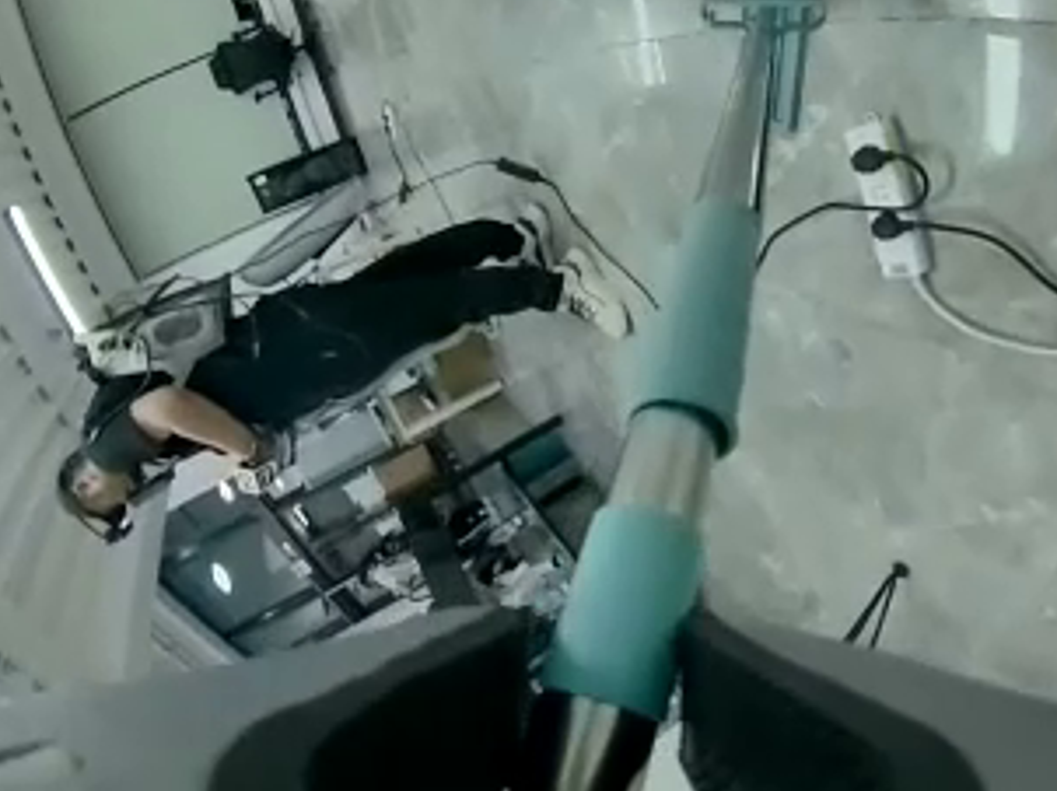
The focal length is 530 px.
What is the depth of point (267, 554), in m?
5.103
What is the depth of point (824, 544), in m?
1.115
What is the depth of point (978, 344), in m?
0.604
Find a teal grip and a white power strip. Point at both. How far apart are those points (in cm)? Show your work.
Teal grip: pixel (635, 596), depth ≈ 10.3 cm
White power strip: pixel (890, 187), depth ≈ 58.0 cm
Offset in the image plane ≈ 42.7 cm
Depth offset = 58.0 − 10.3 = 47.7 cm
Straight-line distance = √(offset in the image plane² + depth offset²) = √(42.7² + 47.7²) = 64.0 cm
